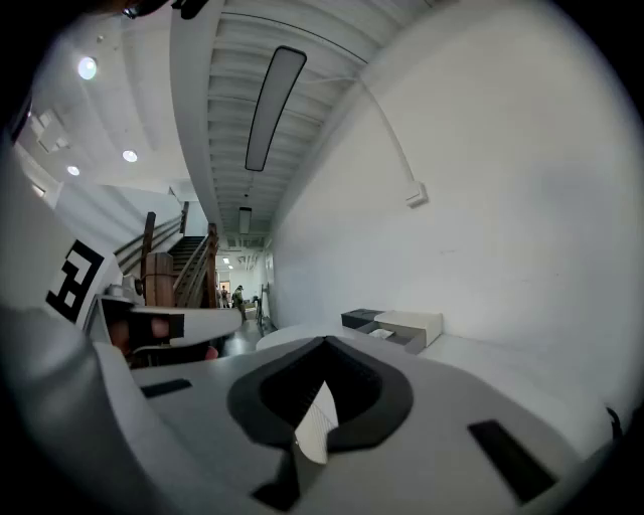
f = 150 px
Query: What's the depth to the spot at pixel x=360, y=202?
a: 17.6 inches
b: 35.1 inches
c: 8.8 inches
Result: b: 35.1 inches
Query: Estimate the camera's range to the spot at pixel x=411, y=162.
a: 22.7 inches
b: 35.2 inches
c: 14.7 inches
Result: a: 22.7 inches
Query: what's the real distance the spot at pixel x=283, y=280 to the spot at pixel x=314, y=340
a: 99.6 inches
b: 59.5 inches
Result: a: 99.6 inches
Query: How far into the scene is the spot at pixel x=292, y=285, counting from the camera?
a: 117.0 inches
b: 57.4 inches
c: 40.2 inches
d: 81.9 inches
Result: d: 81.9 inches
Query: How much further away from here is the spot at pixel x=326, y=220 than the spot at pixel x=219, y=326?
a: 66.0 inches
b: 45.3 inches
Result: b: 45.3 inches
Query: does the spot at pixel x=283, y=280 exceed 200 inches in distance from the camera
a: Yes
b: No
Result: b: No
Query: Find the real distance, not the image one, between the spot at pixel x=292, y=285 and the spot at pixel x=411, y=162.
a: 44.7 inches
b: 74.9 inches
Result: b: 74.9 inches
Query: Could you check if the spot at pixel x=314, y=340 is closer to the camera than 2 inches?
a: Yes
b: No
Result: b: No
